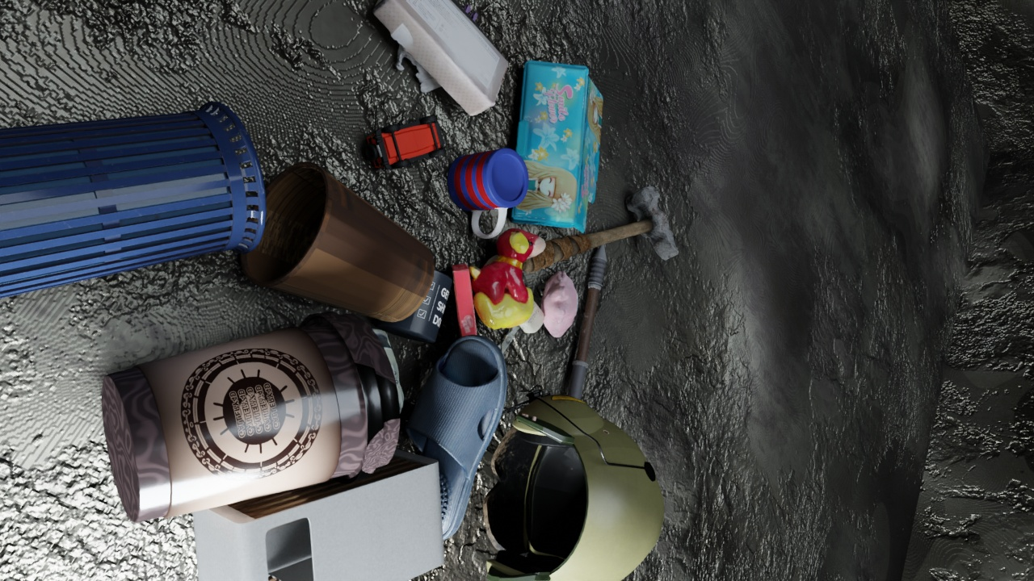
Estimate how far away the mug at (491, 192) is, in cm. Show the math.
Edges: (487, 150), (487, 239)
Physical size ≈ 11.4 cm
Size in pixels = 239 - 150 = 89 px
Focal length ≈ 740 px
Distance from the camera = focal length · physical size / size in pixels = 740 · 11.4 / 89 = 94.8 cm
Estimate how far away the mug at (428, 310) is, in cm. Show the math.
Edges: (436, 271), (415, 340)
Physical size ≈ 8.8 cm
Size in pixels = √((436 - 415)² + (340 - 271)²) = 72 px
Distance from the camera = focal length · physical size / size in pixels = 740 · 8.8 / 72 = 90.4 cm
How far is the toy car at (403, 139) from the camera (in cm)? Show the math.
Edges: (363, 155), (442, 135)
Physical size ≈ 9.6 cm
Size in pixels = √((442 - 363)² + (155 - 135)²) = 81 px
Distance from the camera = focal length · physical size / size in pixels = 740 · 9.6 / 81 = 87.7 cm
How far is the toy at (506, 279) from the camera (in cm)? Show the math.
Edges: (508, 229), (508, 329)
Physical size ≈ 13.2 cm
Size in pixels = 329 - 229 = 100 px
Distance from the camera = focal length · physical size / size in pixels = 740 · 13.2 / 100 = 97.7 cm
